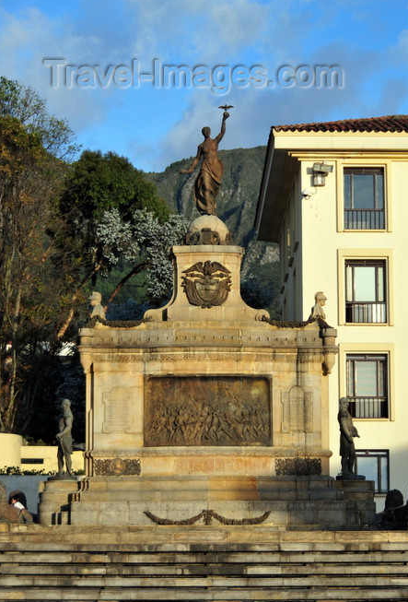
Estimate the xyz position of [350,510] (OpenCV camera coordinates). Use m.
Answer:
(3.72, 5.31, 32.61)

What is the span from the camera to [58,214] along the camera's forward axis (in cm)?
5793

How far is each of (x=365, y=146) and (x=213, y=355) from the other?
49.3 feet

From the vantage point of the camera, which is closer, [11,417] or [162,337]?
[162,337]

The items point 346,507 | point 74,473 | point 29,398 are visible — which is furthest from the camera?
point 29,398

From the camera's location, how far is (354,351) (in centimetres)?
4448

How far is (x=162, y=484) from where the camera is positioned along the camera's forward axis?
32811 mm

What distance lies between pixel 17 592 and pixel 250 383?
12515 mm

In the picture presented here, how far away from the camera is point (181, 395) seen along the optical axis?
33.4 metres

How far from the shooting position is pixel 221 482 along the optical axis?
108 ft

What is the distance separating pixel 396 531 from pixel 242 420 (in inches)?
298

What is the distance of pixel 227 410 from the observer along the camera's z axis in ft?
109

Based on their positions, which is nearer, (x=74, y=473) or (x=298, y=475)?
(x=298, y=475)

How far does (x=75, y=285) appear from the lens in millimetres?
58397

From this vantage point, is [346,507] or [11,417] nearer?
[346,507]

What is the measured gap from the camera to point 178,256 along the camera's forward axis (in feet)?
115

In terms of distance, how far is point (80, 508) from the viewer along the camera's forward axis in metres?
32.2

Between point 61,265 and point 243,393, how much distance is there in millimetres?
25221

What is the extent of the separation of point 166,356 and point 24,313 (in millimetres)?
18225

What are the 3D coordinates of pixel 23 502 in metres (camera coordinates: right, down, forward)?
(-4.70, 5.25, 33.42)

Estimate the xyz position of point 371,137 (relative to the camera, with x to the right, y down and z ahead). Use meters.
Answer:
(5.97, -5.80, 45.67)

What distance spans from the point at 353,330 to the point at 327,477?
12.2 m

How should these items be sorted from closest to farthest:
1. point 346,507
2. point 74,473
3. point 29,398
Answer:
point 346,507, point 74,473, point 29,398
